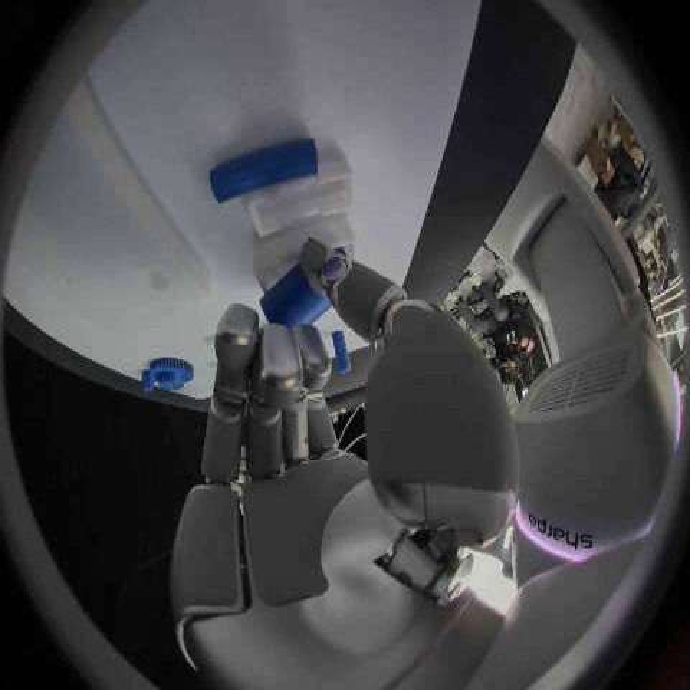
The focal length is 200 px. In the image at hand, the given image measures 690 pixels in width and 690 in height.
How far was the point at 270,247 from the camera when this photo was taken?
12.0 cm

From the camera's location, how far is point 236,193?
0.230 ft

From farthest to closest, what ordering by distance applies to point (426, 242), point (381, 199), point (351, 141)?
point (426, 242)
point (381, 199)
point (351, 141)

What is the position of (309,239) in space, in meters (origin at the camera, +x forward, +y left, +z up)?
(0.119, 0.020, 0.055)

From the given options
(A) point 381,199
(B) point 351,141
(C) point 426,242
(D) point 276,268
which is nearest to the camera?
(B) point 351,141

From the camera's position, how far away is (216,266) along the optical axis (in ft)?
0.376

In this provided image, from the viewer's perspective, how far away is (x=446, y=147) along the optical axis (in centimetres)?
8.9

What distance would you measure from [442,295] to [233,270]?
0.273m

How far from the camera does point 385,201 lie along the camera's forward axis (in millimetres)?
115

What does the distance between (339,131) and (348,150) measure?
0.010 metres

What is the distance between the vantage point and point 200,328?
6.33 inches

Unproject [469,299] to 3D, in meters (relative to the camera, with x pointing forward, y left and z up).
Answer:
(2.094, -1.632, 0.442)

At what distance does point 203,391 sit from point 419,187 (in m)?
0.403

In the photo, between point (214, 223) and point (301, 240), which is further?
point (301, 240)

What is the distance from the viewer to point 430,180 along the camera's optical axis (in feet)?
0.348

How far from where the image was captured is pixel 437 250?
17.7cm

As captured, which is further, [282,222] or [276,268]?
[276,268]

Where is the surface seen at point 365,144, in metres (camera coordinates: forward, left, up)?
(0.081, -0.014, 0.085)

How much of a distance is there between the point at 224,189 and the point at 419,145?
0.350ft

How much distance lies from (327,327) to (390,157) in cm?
15.9

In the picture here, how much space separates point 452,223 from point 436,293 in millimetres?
119

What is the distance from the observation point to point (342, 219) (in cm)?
11.7

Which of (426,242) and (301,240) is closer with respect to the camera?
(301,240)
